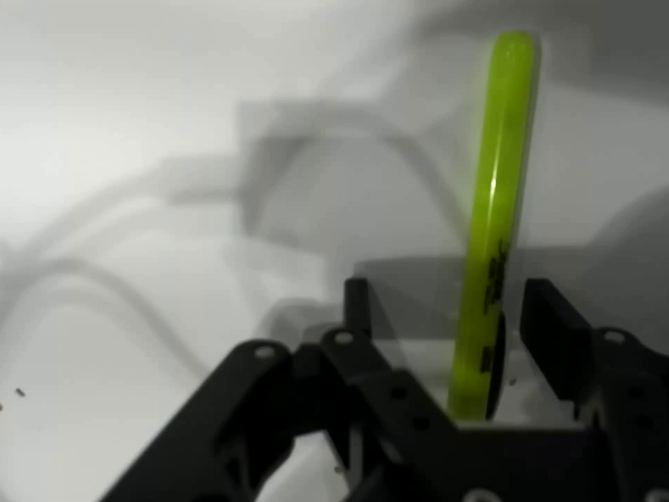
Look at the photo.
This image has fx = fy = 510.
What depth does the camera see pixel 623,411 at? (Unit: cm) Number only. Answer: 8.9
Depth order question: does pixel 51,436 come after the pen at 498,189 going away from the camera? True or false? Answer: true
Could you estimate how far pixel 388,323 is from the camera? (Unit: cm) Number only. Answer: 16.6
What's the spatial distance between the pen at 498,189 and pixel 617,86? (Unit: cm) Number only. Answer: 4.5
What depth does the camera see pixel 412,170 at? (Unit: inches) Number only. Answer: 6.0
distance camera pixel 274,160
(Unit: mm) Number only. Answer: 154
